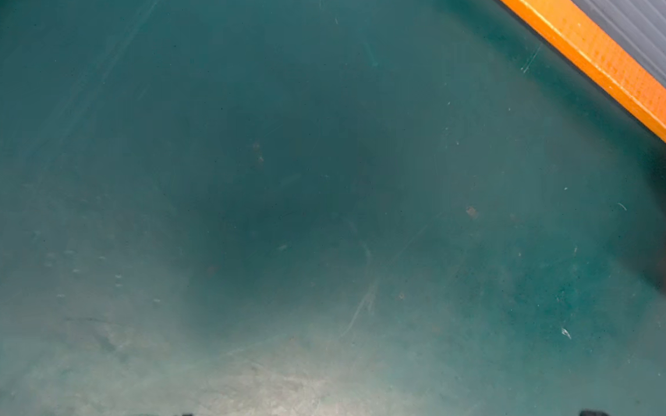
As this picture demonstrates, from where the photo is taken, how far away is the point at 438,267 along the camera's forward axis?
0.186m

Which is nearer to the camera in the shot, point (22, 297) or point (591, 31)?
point (22, 297)

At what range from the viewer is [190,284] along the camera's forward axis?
0.165 metres

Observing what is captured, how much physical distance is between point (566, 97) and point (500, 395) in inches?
6.19

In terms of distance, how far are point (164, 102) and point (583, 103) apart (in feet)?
0.708

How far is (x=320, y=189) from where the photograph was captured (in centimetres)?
17.5

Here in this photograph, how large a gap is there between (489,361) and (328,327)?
3.40 inches

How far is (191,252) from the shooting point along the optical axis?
165 mm

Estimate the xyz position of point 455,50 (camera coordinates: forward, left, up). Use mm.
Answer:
(190, -63, 75)

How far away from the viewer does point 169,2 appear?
6.48 inches

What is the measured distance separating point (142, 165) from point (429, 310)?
13.6 cm

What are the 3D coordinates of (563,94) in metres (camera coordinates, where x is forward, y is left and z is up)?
(0.204, -0.131, 0.060)

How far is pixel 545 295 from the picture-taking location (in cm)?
20.0

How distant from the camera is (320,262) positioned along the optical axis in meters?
0.175

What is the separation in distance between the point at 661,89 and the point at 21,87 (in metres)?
0.295

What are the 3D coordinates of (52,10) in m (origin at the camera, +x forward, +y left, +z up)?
(0.157, 0.100, 0.068)

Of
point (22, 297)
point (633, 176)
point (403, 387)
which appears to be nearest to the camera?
point (22, 297)

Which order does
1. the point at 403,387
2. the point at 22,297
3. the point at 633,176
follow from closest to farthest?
the point at 22,297 → the point at 403,387 → the point at 633,176

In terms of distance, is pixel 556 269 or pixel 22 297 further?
pixel 556 269

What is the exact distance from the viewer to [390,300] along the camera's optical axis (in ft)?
0.594

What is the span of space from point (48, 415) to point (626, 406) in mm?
283

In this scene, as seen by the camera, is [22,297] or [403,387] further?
[403,387]

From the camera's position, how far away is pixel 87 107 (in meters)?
0.159
